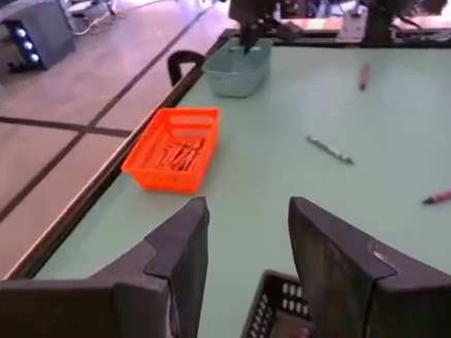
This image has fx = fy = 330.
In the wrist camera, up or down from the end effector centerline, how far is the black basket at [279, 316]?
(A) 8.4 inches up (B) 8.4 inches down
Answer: B
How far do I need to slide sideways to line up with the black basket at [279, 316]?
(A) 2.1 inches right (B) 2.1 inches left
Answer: A
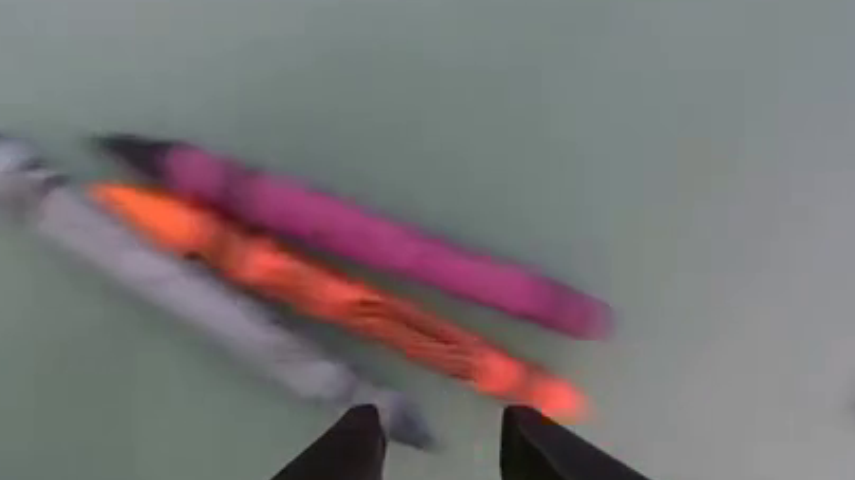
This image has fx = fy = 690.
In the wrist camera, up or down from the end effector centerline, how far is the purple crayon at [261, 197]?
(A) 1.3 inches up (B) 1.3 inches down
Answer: A
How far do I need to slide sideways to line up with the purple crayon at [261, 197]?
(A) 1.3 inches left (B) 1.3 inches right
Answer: A
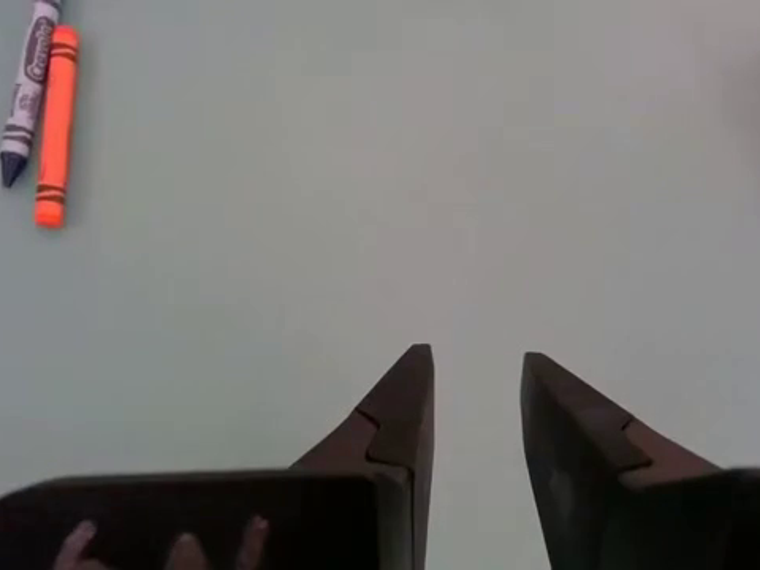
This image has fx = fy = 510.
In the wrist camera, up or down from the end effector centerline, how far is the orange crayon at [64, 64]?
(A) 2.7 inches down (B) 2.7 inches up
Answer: B
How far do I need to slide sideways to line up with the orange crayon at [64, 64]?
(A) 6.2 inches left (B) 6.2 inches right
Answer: A
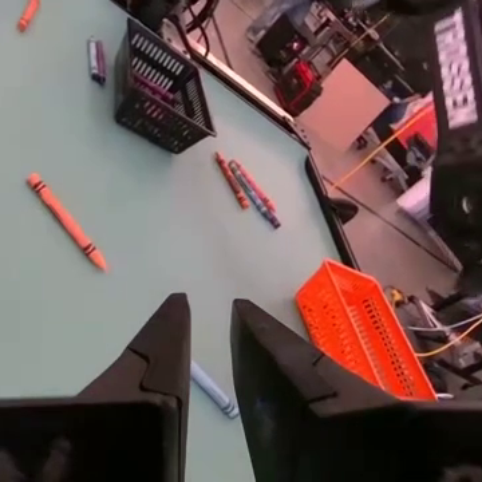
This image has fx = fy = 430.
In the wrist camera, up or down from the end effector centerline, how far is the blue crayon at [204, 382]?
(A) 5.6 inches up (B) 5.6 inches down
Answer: B
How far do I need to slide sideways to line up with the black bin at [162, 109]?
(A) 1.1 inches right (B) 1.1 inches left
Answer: B
